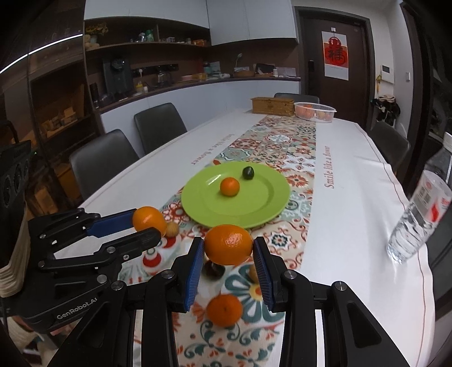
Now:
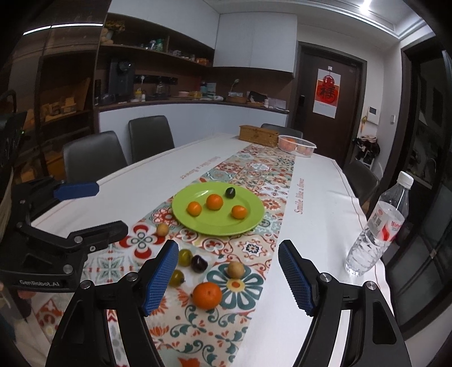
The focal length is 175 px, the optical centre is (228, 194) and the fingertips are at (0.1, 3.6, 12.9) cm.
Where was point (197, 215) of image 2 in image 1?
[210, 206]
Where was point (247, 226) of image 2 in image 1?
[272, 212]
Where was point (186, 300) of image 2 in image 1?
[202, 314]
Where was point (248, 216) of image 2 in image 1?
[272, 199]
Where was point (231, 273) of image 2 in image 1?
[254, 276]
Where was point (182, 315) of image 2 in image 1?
[198, 333]
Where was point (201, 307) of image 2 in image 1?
[219, 323]
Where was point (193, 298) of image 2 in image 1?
[208, 313]
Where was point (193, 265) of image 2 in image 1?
[207, 272]
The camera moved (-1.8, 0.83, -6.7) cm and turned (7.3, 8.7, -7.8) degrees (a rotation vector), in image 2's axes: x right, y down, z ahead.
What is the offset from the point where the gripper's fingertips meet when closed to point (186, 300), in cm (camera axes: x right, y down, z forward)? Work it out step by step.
In image 1: (202, 314)
Lens distortion: too large to triangulate
Estimated depth ≈ 21.6 cm
Right of the camera ≈ -6.1 cm
Down from the camera ≈ 15.5 cm
Offset = (right, down, depth) − fingertips = (-6.1, 15.5, 21.6) − (0.1, 3.6, 12.9) = (-6.2, 11.9, 8.7) cm
Between the fingers? no
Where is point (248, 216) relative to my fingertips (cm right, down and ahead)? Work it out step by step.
In image 1: (272, 199)
Lens distortion: small
Without the rotation = (272, 199) rotated by (-7.3, -8.7, 7.8) degrees = (242, 225)
Shift in y = 225 − 216 = 9 px, too small to triangulate
Estimated depth ≈ 39.4 cm
Right of the camera = (x − centre x) × depth / focal length = (248 − 228) × 39.4 / 175 = 4.5 cm
Down from the camera = (y − centre y) × depth / focal length = (216 − 194) × 39.4 / 175 = 5.0 cm
Offset = (right, down, depth) − fingertips = (4.5, 5.0, 39.4) − (0.1, 3.6, 12.9) = (4.4, 1.4, 26.5) cm
Between the fingers? no
